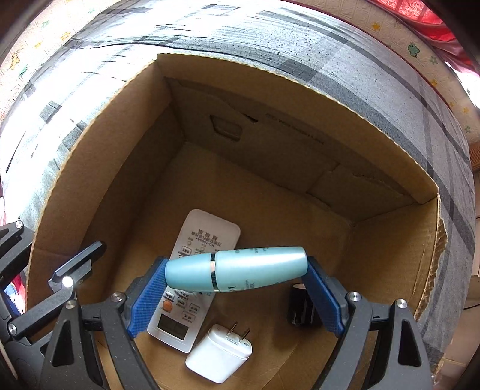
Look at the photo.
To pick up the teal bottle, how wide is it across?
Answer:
25 mm.
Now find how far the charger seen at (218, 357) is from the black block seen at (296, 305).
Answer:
80 mm.
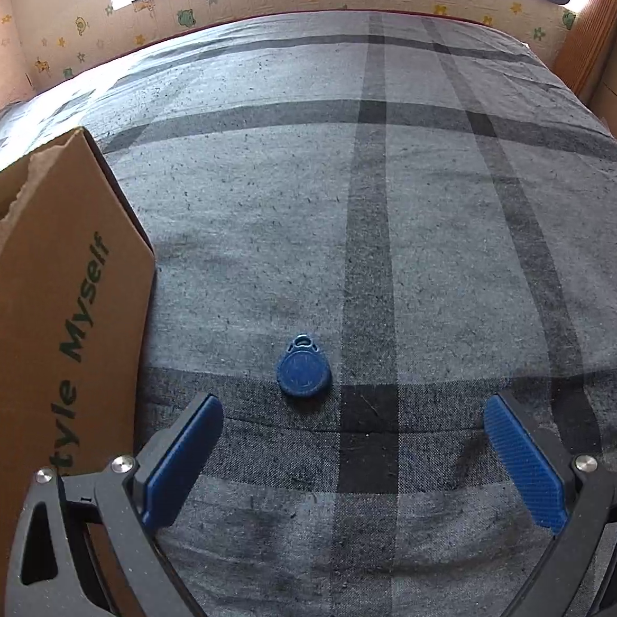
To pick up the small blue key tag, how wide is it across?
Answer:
27 mm.
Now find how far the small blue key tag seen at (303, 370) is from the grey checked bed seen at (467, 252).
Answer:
123 mm.
